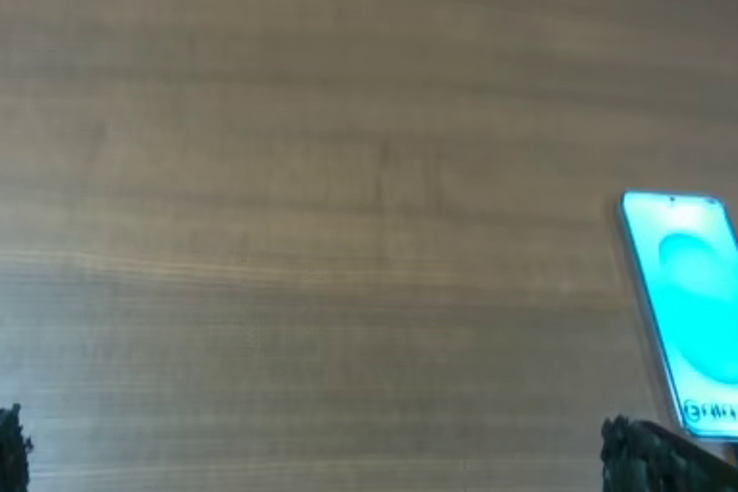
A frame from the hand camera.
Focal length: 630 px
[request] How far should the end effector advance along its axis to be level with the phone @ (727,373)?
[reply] About 190 mm
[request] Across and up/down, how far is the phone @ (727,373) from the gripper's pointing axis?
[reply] 211 mm to the right, 141 mm down
